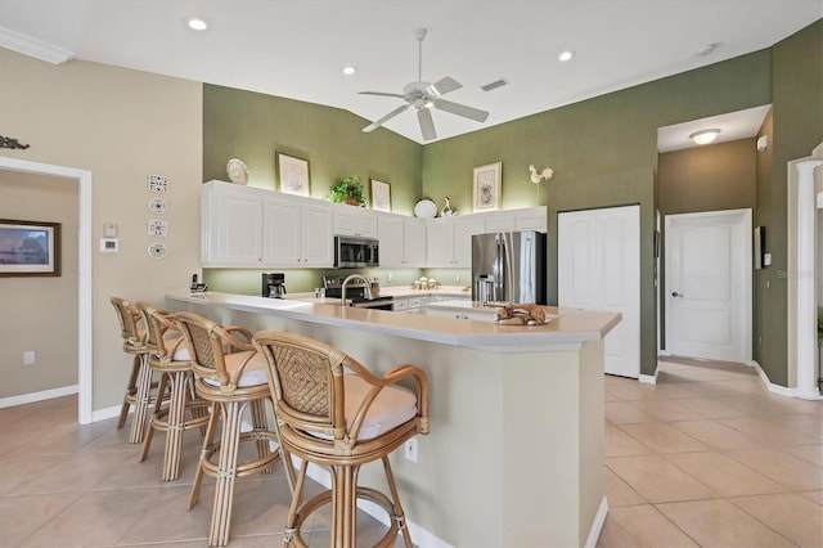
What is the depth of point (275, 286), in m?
4.387
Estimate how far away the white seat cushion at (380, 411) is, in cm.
148.5
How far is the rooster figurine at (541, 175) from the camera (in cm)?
536.7
